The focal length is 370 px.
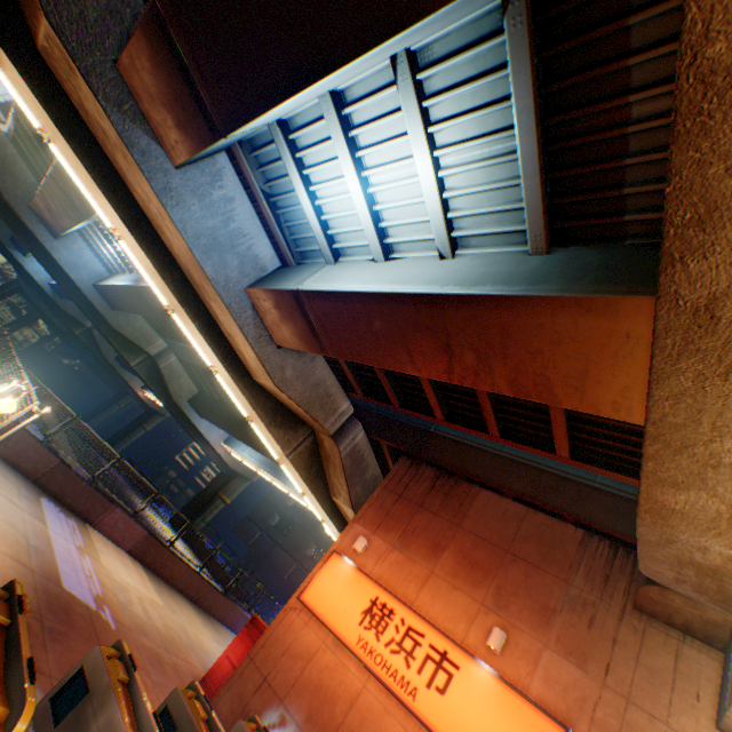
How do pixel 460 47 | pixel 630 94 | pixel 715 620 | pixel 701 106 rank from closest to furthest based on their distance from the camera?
pixel 701 106 < pixel 630 94 < pixel 460 47 < pixel 715 620

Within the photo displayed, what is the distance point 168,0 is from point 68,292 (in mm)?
26843

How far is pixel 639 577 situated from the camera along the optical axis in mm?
7949

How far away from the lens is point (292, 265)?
10.7m

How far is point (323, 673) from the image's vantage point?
29.8ft

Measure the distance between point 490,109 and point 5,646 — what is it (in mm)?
8433

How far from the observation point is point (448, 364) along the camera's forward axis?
7.14 m

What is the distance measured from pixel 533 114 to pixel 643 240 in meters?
2.33

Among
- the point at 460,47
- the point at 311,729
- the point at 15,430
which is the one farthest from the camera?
the point at 311,729

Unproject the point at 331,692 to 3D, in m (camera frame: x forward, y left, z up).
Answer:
(8.71, 0.83, -7.77)

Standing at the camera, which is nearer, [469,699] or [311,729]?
[469,699]

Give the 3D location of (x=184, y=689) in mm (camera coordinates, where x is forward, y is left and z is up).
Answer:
(5738, 2842, -5066)

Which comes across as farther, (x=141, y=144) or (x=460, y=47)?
(x=141, y=144)

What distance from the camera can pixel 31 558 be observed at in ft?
26.2

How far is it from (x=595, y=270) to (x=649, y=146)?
1.57 m

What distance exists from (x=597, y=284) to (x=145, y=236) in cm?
1063

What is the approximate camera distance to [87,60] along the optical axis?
7.47m

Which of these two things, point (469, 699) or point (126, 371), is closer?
point (469, 699)

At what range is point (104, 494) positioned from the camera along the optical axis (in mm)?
13734

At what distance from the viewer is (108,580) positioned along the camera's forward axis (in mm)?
10555

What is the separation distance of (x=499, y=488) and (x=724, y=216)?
10335 millimetres

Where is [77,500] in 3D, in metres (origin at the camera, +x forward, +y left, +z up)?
(13.09, 10.33, -4.81)

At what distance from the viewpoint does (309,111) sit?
7.50 metres
